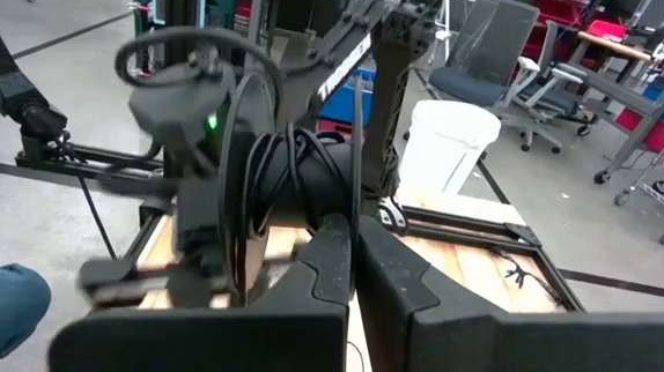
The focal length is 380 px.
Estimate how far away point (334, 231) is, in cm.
9.1
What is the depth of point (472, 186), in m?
2.618
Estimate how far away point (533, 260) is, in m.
0.743
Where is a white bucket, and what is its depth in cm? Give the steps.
Location: (455, 128)
Edges: (409, 142), (478, 159)
Span in the image = √((478 − 409)² + (159 − 142)²) = 71 px
Real span ≈ 36.0 cm
Depth = focal length × real span ÷ span in the image = 380 × 36.0 ÷ 71 = 192.7 cm
